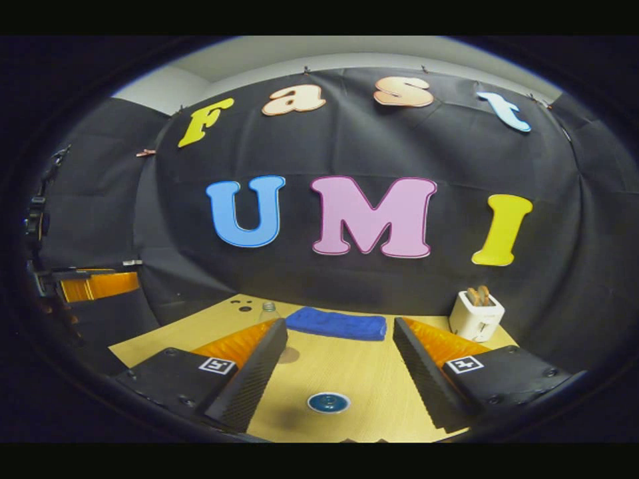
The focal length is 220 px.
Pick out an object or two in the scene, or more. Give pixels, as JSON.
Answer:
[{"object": "teacup lid", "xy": [328, 402]}]

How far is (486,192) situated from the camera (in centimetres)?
55.7

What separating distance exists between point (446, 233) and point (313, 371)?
0.65 m

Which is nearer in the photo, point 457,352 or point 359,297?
point 457,352

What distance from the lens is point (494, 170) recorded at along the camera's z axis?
532mm

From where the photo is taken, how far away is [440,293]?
0.67 m

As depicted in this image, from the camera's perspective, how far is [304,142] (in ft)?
2.26

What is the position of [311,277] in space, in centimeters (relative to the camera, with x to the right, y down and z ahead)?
(-3.2, 16.0, 77.6)

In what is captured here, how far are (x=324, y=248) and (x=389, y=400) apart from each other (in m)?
0.58

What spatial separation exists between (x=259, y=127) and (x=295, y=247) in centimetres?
56.2

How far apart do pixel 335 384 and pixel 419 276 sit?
19.12 inches

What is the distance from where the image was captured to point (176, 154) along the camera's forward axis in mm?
817

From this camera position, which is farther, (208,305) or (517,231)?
(208,305)

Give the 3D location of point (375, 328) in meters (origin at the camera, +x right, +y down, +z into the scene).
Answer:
(0.198, 0.374, 0.699)

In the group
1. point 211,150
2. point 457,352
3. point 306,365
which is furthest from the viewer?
point 211,150

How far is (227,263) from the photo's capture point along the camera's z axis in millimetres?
849

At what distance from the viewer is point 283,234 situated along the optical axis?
2.515 ft

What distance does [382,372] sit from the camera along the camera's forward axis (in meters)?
0.48
